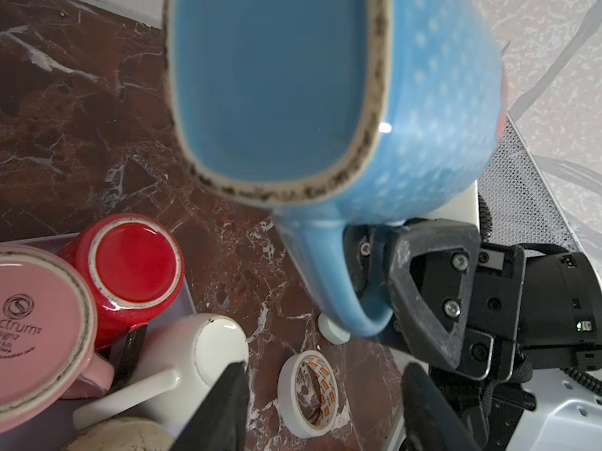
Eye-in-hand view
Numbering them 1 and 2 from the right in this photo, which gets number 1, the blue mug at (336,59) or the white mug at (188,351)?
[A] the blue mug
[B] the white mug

[A]

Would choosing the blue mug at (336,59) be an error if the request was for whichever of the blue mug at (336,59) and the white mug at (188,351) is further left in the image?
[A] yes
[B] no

[A]

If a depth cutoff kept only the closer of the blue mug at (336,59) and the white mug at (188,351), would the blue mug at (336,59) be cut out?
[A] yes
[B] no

[B]

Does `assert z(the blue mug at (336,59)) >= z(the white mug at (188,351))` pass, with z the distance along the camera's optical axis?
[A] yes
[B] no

[B]

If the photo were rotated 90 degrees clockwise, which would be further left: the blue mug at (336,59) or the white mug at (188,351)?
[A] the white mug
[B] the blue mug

[A]

